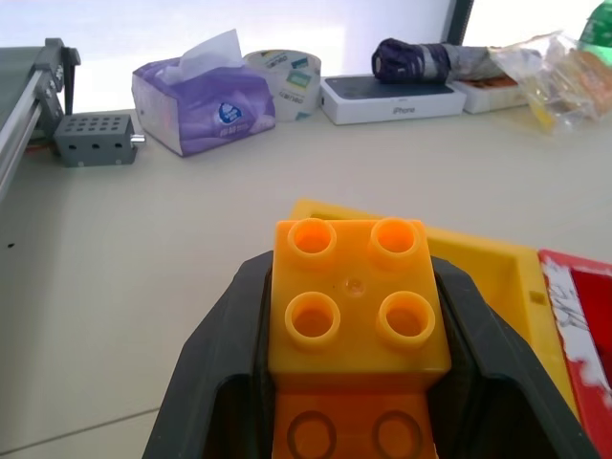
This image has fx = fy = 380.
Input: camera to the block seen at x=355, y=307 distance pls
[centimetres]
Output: 7.2 cm
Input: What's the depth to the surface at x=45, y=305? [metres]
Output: 0.231 m
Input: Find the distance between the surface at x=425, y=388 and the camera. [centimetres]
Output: 6.9 cm
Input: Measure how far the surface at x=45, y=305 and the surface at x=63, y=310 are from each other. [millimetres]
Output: 13 mm
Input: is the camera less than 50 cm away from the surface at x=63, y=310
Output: yes
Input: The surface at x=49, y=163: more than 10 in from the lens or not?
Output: yes
